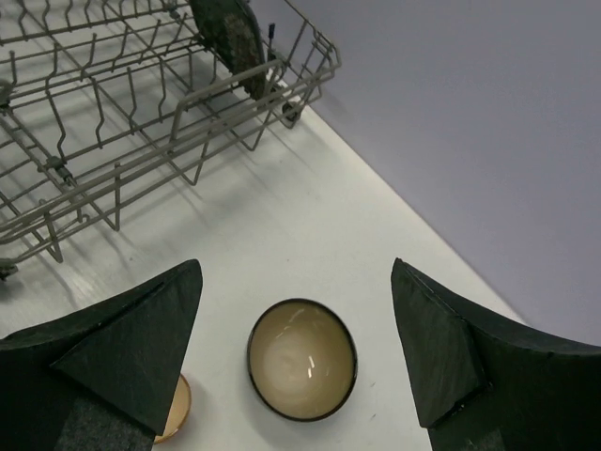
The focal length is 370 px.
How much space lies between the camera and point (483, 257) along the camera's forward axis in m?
0.63

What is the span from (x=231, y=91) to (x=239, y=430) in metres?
0.49

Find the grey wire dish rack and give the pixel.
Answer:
(122, 142)

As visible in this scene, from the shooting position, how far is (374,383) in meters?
0.47

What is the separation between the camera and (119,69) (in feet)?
1.77

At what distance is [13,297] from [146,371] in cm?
36.6

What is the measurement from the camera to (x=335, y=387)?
400 millimetres

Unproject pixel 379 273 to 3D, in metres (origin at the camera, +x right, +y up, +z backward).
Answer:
(0.109, -0.076, -0.561)

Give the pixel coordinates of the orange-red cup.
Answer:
(176,410)

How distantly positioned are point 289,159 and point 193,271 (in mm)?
478

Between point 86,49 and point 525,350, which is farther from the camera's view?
point 86,49

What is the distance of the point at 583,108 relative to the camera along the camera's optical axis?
435mm

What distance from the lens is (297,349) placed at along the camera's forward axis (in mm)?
446

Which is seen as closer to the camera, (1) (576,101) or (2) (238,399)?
(2) (238,399)

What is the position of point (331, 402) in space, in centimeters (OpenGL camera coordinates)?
(2.5, -18.5, -38.1)

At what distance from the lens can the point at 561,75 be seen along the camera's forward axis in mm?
431

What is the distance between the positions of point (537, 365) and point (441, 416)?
4.7 cm

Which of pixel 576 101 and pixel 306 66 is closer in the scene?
pixel 576 101

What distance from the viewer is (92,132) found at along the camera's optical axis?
18.65 inches
